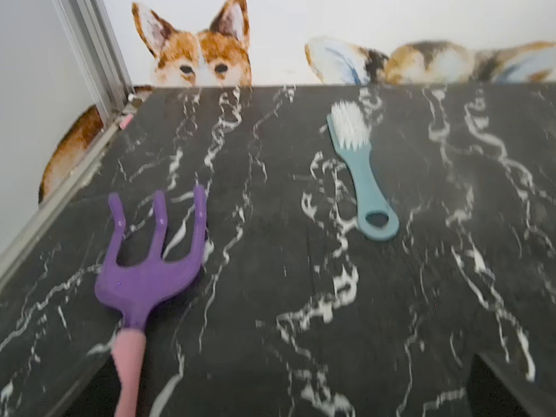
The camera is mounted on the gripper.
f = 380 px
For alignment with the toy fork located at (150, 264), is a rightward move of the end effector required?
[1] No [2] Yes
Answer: 1
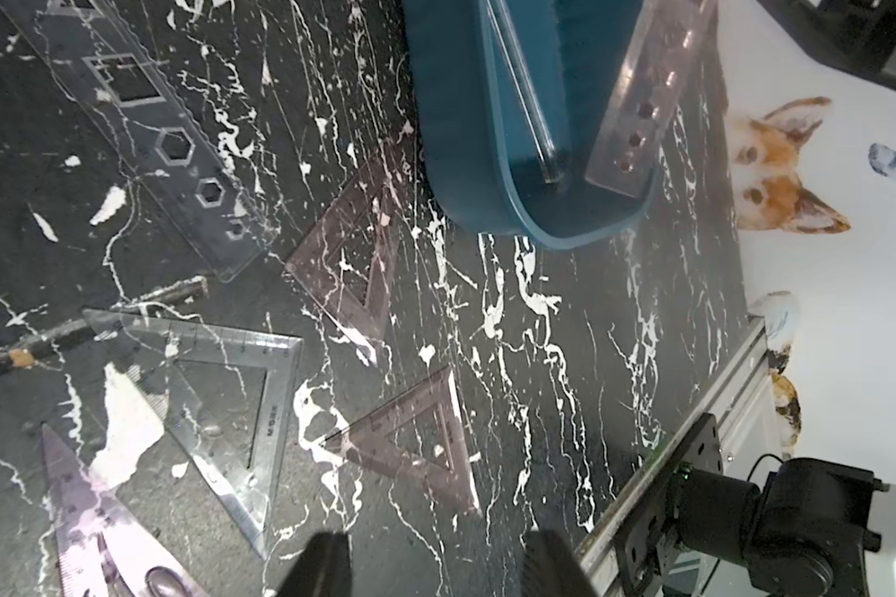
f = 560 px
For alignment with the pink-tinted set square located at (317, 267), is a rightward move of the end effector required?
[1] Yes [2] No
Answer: 2
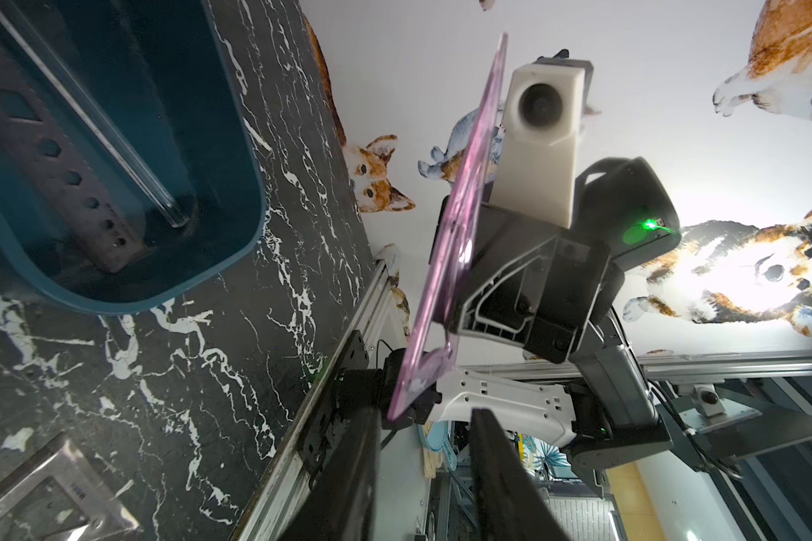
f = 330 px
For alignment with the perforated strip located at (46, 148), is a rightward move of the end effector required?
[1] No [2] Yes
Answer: 1
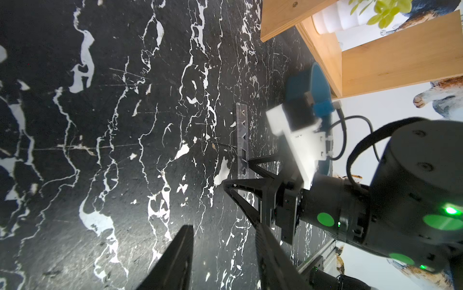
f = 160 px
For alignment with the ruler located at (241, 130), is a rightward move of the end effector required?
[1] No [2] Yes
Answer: 2
